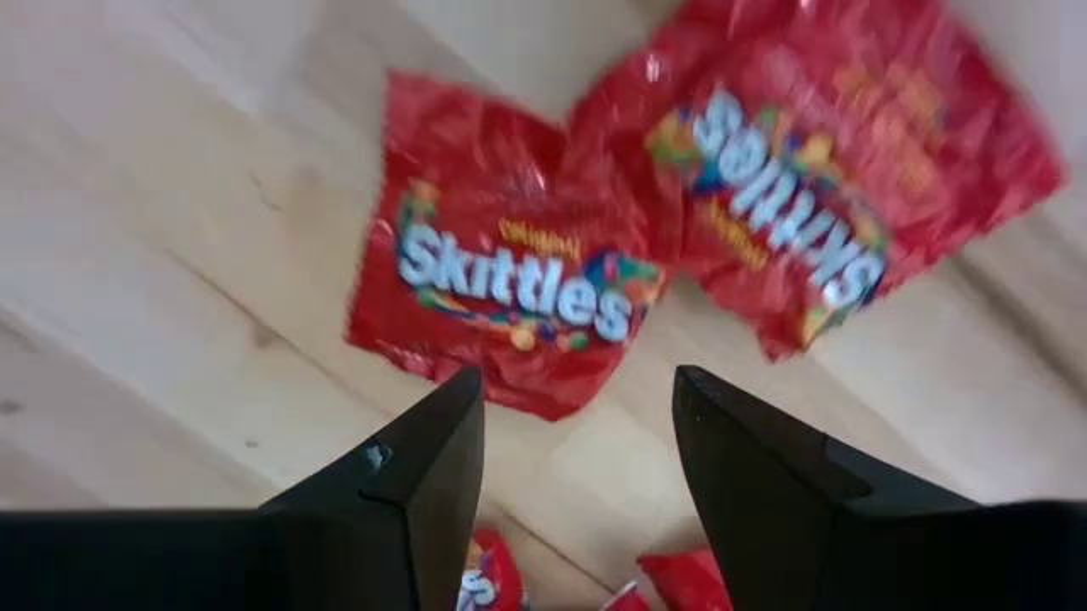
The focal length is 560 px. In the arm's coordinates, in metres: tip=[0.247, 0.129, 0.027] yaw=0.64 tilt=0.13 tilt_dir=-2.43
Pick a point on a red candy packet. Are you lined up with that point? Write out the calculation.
Red candy packet: at (508, 297)
Going straight down, the gripper lands at: (598, 351)
Gap right in the image: about -0.021 m
Gap up in the image: about 0.012 m
Image right, in the arm's axes = (cos(yaw), sin(yaw)) = (cos(0.64), sin(0.64)) = (0.802, 0.597)
Image up, in the arm's axes = (-sin(yaw), cos(yaw)) = (-0.597, 0.802)
Move = gap right * image right + gap up * image up = -0.021 * (0.802, 0.597) + 0.012 * (-0.597, 0.802) = (-0.024, -0.003) m
Goal = tip + move = (0.247, 0.129) + (-0.024, -0.003) = (0.223, 0.126) m
Distance to move = sqrt((-0.024)^2 + (-0.003)^2) = 0.024 m
Lined up (within 0.02 m)? 0.024 >= 0.02, so no
